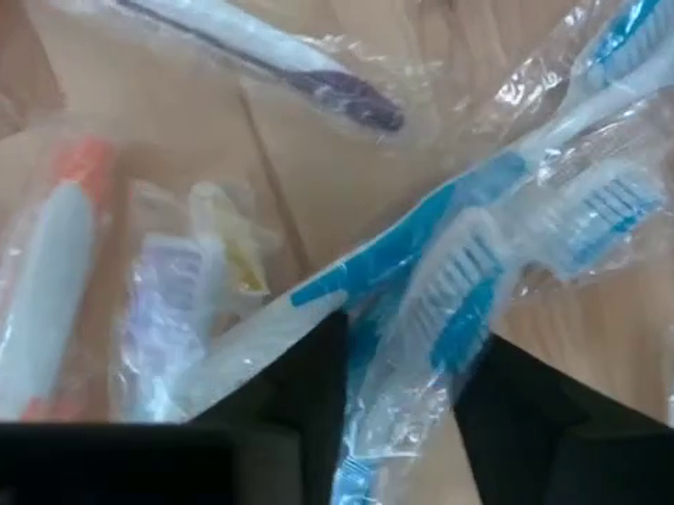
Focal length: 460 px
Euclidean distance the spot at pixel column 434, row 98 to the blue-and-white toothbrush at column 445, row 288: 4.8 cm
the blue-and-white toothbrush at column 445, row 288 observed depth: 8.8 cm
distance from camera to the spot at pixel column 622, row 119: 10.0 cm
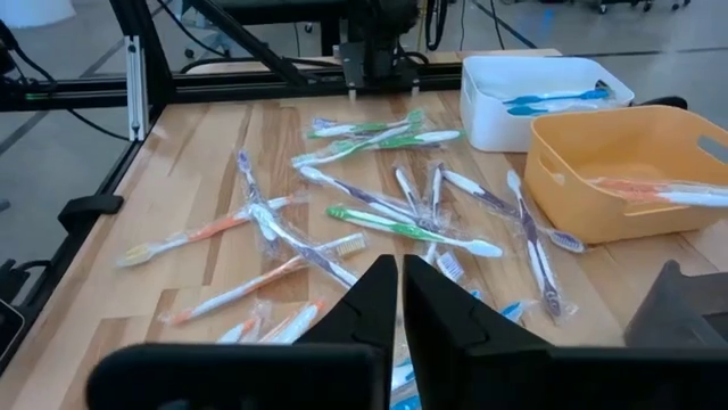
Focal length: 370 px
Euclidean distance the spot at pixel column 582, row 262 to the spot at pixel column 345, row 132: 33.6 cm
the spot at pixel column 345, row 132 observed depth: 53.0 cm
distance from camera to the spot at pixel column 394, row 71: 62.2 cm
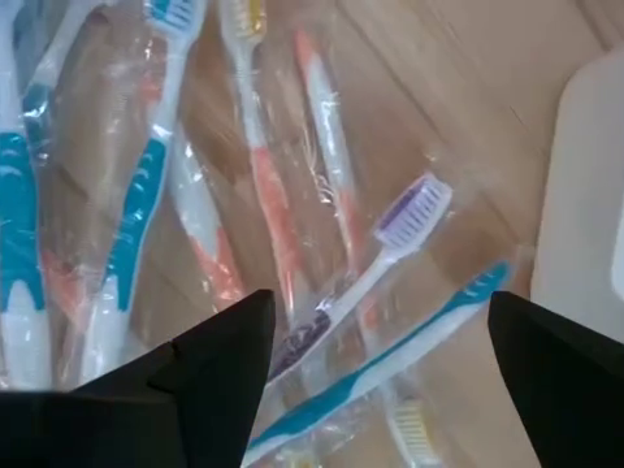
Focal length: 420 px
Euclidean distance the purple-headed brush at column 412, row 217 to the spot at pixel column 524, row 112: 7.0 cm
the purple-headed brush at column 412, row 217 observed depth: 15.4 cm
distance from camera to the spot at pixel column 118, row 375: 6.5 cm
